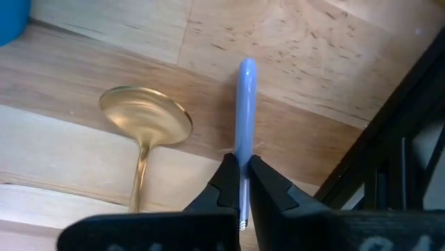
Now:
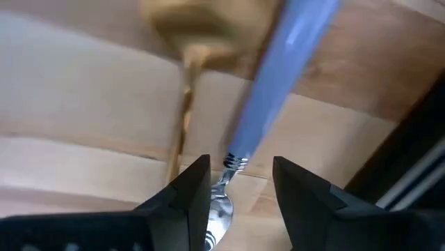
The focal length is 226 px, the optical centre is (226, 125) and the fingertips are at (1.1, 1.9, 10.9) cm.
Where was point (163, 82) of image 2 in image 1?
[124, 152]
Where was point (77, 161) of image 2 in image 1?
[58, 204]
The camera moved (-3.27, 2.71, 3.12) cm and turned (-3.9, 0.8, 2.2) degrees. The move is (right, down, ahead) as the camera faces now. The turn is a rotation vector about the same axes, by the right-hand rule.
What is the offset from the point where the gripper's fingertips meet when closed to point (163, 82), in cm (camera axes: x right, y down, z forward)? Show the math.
In image 1: (124, 152)
Lens distortion: small
With the camera's turn undone = (124, 152) rotated by (3.9, -0.8, -2.2) degrees = (122, 141)
Parallax in y = 141 - 82 = 59 px
Pixels from centre = 141 - 125 = 16 px
Depth = (focal length * move down - pixels from centre * move ahead) / parallax = (226 * 2.71 - 16 * 3.12) / 59 = (612.46 - 49.92) / 59 = 562.54 / 59 = 9.5 cm
Right of the camera = (x - centre x) * depth / focal length = (163 - 226) * 9.5 / 226 = -2.6 cm
Down from the camera = (y - centre y) * depth / focal length = (82 - 125) * 9.5 / 226 = -1.8 cm
Offset = (right, down, depth) - fingertips = (-2.6, -1.8, 9.5) - (1.1, 1.9, 10.9) = (-3.7, -3.7, -1.4) cm
Would closing now pinch that exact spot? no
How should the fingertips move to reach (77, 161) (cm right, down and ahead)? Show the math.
In image 1: (58, 204)
Lens distortion: small
With the camera's turn undone = (58, 204) rotated by (3.9, -0.8, -2.2) degrees = (60, 194)
Parallax in y = 194 - 161 = 33 px
Pixels from centre = 194 - 125 = 69 px
Depth = (focal length * move down - pixels from centre * move ahead) / parallax = (226 * 2.71 - 69 * 3.12) / 33 = (612.46 - 215.28) / 33 = 397.18 / 33 = 12.0 cm
Right of the camera = (x - centre x) * depth / focal length = (77 - 226) * 12.0 / 226 = -7.9 cm
Down from the camera = (y - centre y) * depth / focal length = (161 - 125) * 12.0 / 226 = 1.9 cm
Offset = (right, down, depth) - fingertips = (-7.9, 1.9, 12.0) - (1.1, 1.9, 10.9) = (-9.0, 0.0, 1.1) cm
Would closing now pinch that exact spot? no
